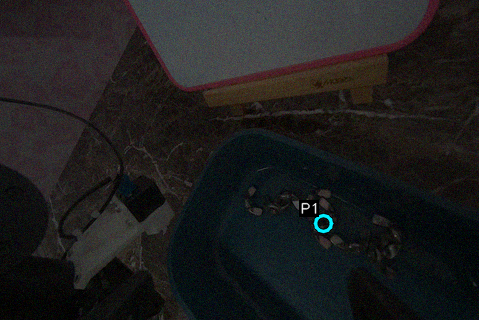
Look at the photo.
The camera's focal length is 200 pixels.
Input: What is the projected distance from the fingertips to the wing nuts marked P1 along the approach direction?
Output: Around 9.3 cm
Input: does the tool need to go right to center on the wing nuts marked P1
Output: Yes
